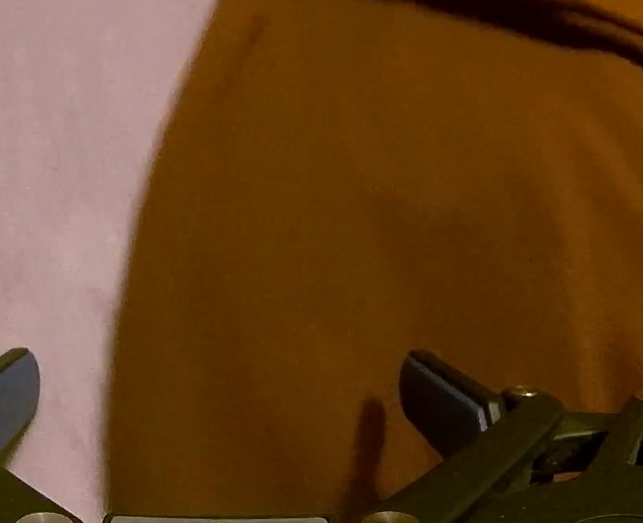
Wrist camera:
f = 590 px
The scene depth at point [257, 382] is 158mm.
In the real scene, point [301, 479] and point [247, 362] are separated by 36mm, point to point.
In this image, the depth of point [247, 362] is roughly 159mm.
Of point [301, 479] and point [280, 156], the one farther from the camera is point [280, 156].
Taking depth into account, point [475, 90] and point [280, 156] are 93mm apart.
The camera sees point [565, 248] at a depth of 204mm.
Point [475, 90] has a depth from the camera of 224mm.
